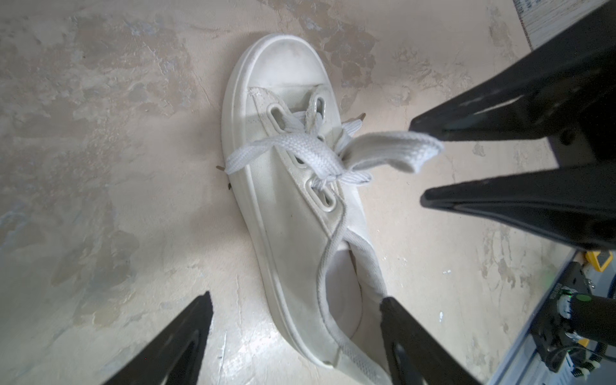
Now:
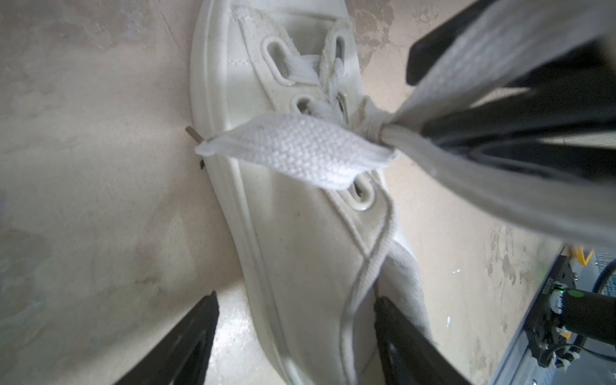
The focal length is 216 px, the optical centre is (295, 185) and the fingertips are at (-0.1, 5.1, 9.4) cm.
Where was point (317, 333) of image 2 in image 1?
[303, 291]
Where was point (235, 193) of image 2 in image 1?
[252, 204]
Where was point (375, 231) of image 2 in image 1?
[335, 222]
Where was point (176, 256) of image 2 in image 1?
[213, 250]
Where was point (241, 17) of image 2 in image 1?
[254, 93]
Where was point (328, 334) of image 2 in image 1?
[310, 289]
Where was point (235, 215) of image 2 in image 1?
[251, 218]
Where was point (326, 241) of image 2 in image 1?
[306, 230]
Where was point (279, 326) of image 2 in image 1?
[282, 293]
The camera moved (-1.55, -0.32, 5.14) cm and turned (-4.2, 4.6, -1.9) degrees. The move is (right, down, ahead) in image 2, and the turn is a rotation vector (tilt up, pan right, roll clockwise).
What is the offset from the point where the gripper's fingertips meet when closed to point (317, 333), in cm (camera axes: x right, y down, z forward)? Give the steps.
Same point in image 1: (303, 291)
Lens distortion: small
With the camera's turn undone = (303, 291) rotated by (4.2, -4.6, 1.9) degrees = (283, 272)
Disparity in y = 272 − 333 = -61 px
Pixels from centre = 272 − 185 = 87 px
Depth = (focal length × move down − pixels from centre × move ahead) ÷ disparity = (216 × (-0.32) − 87 × 5.14) ÷ (-61) = (-69.12 − 447.18) ÷ (-61) = -516.3 ÷ (-61) = 8.5 cm
Right of the camera ≈ 0.9 cm
Down from the camera ≈ 5.4 cm
From the fingertips = (right, down, depth) − fingertips = (0.9, 5.4, 8.5) − (-0.1, 5.1, 9.4) = (1.0, 0.3, -0.9) cm
Between the fingers? yes
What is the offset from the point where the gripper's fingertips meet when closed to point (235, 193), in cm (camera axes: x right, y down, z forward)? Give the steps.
Same point in image 1: (252, 204)
Lens distortion: small
With the camera's turn undone = (252, 204) rotated by (4.2, -4.6, 1.9) degrees = (233, 187)
Disparity in y = 187 − 193 = -6 px, too small to triangulate
Estimated depth ≈ 9.8 cm
Right of the camera = (x − centre x) × depth ÷ focal length = (235 − 295) × 9.8 ÷ 216 = -2.7 cm
Down from the camera = (y − centre y) × depth ÷ focal length = (193 − 185) × 9.8 ÷ 216 = 0.4 cm
From the fingertips = (right, down, depth) − fingertips = (-2.7, 0.4, 9.8) − (-0.1, 5.1, 9.4) = (-2.6, -4.7, 0.4) cm
Between the fingers? no
